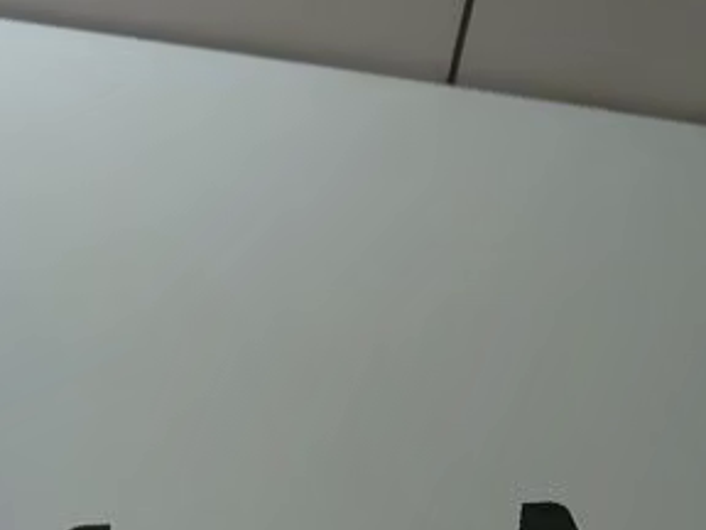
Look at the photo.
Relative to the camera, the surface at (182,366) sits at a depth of 34.7 cm.
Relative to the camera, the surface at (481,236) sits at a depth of 43.3 cm.
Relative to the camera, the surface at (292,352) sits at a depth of 36.2 cm.
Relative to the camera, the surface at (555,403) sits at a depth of 36.1 cm.
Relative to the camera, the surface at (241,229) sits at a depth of 41.3 cm.
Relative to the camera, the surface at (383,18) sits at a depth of 52.1 cm.
